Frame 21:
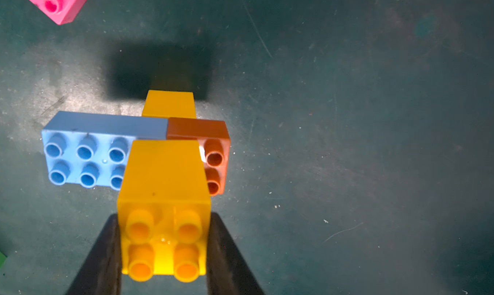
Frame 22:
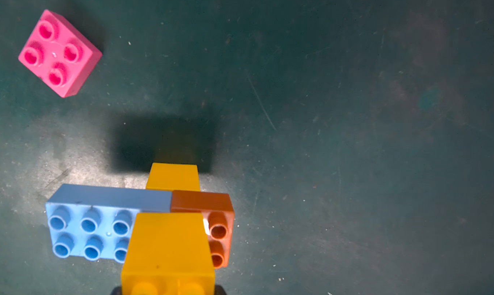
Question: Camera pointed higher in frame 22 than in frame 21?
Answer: yes

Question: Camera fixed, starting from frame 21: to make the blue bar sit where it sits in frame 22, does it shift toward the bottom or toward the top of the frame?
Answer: toward the bottom

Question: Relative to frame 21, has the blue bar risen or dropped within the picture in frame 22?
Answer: dropped

